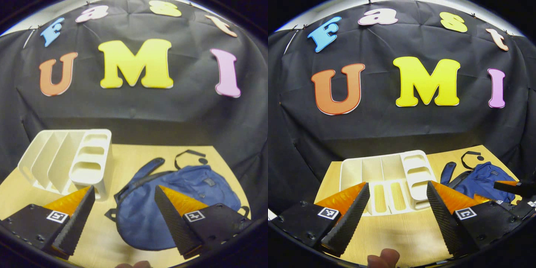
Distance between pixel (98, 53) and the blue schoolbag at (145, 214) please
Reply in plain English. The actual distance between pixel (98, 53) and the blue schoolbag at (145, 214) is close to 81.9 centimetres.
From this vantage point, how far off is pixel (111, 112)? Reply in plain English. The distance between the lens and pixel (111, 112) is 64.6 centimetres.
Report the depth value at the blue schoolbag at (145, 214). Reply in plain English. The distance between the camera and the blue schoolbag at (145, 214) comes out to 28.4 centimetres.
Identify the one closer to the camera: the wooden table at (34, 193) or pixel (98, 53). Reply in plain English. Comparing the wooden table at (34, 193) and pixel (98, 53), the smaller distance from the camera belongs to the wooden table at (34, 193).
